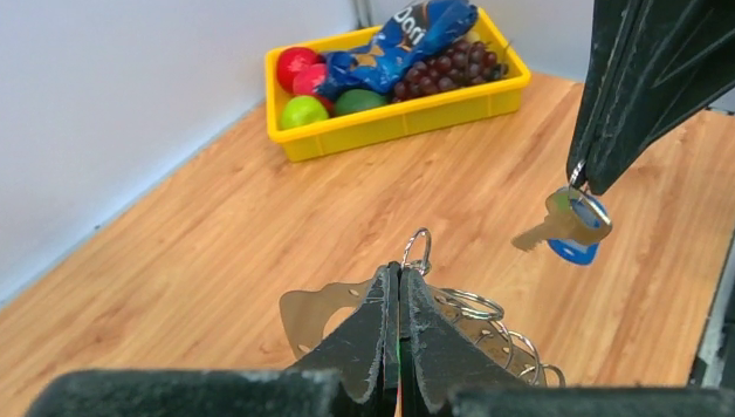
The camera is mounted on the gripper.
Could you estimate how far the point at (274, 306) is from the camera? I need it in mm. Number only. Answer: 577
Can you estimate how far the point at (48, 369) is from the point at (666, 336)? I need it in mm. Number only. Answer: 646
Which is more close to camera, the point at (62, 79) or the point at (666, 336)? Answer: point at (666, 336)
what is distance of the point at (314, 36) to the camera
I need it in mm. Number only. Answer: 959
Which one is closer to the lens, the point at (562, 405) or the point at (555, 108), in this image? Answer: point at (562, 405)
Looking at this photo, what's the depth of the point at (48, 369)? I need it in mm. Number only. Answer: 570
How far are the point at (562, 405) and the point at (274, 306) from each other? I need it in mm. Number only. Answer: 566
What's the as-the-crow-flies distance from the point at (314, 36) to the point at (62, 79)? I need it in mm. Number only. Answer: 446
